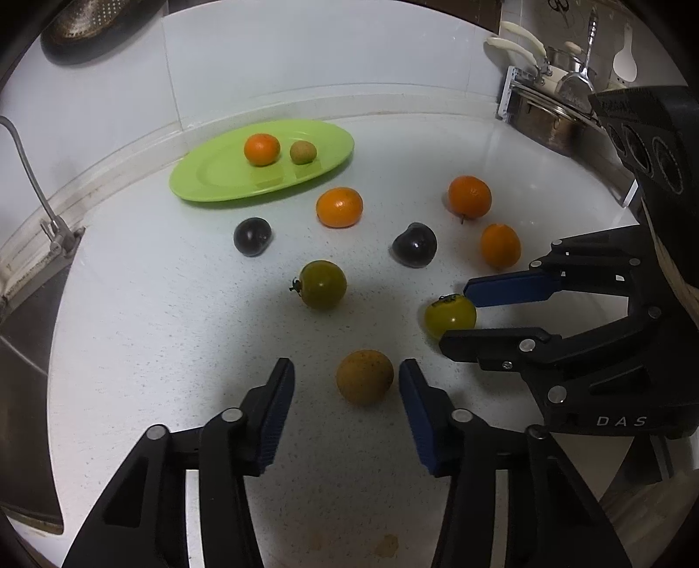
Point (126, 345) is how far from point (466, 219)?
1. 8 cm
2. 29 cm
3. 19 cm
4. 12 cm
2.
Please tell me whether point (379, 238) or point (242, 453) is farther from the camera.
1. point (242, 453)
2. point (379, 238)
2.
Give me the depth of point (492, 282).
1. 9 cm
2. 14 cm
2.
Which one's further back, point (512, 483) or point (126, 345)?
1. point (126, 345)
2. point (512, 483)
1.
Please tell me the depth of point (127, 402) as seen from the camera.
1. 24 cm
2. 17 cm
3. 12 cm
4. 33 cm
3.
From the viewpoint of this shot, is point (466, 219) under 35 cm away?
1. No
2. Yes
2.
